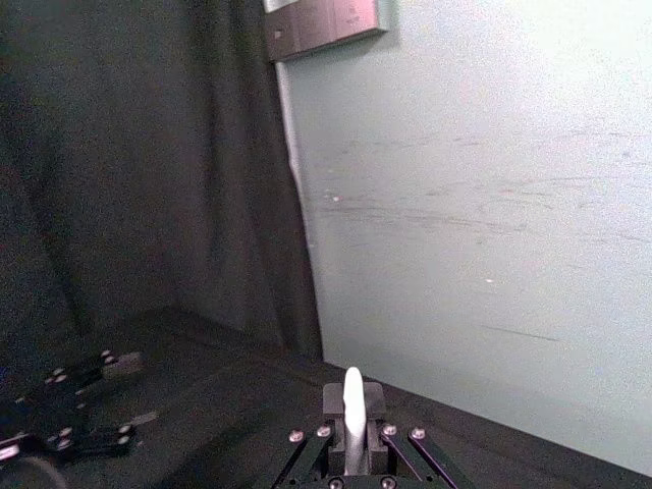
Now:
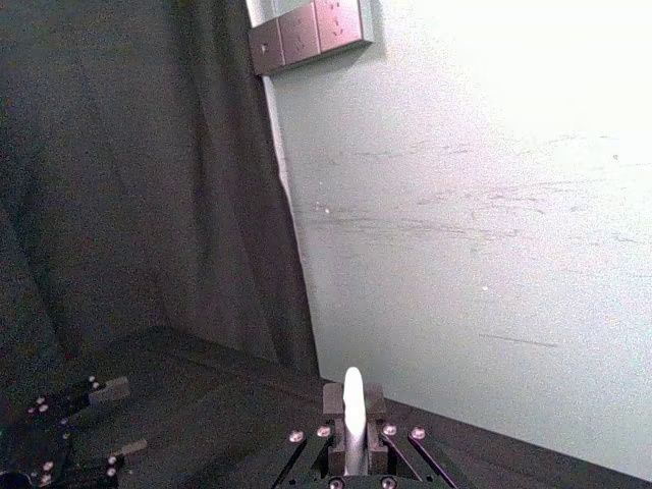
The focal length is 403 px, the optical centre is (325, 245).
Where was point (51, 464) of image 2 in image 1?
[68, 430]
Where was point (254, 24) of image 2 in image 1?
[269, 10]
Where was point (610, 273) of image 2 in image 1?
[615, 270]
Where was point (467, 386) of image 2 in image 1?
[467, 376]
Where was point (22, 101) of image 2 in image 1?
[41, 82]
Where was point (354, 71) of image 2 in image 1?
[367, 60]
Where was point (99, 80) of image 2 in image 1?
[115, 63]
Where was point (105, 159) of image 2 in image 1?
[120, 141]
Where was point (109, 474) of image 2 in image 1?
[121, 442]
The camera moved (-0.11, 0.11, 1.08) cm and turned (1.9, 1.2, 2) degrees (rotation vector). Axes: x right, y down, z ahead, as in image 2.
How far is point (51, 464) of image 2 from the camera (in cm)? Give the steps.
In image 1: (68, 430)
Lens distortion: small
Corrected for the turn = (68, 430) rotated by (-1.9, -1.2, -2) degrees = (59, 458)
Disparity in x = 59 − 51 = 8 px, too small to triangulate
Depth by eye ≈ 30.2 cm
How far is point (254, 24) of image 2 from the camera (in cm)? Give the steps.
In image 1: (269, 10)
Lens distortion: small
Corrected for the turn = (269, 10) rotated by (-1.9, -1.2, -2) degrees = (254, 29)
Disparity in y = 29 − 24 = 5 px, too small to triangulate
Depth by eye ≈ 80.7 cm
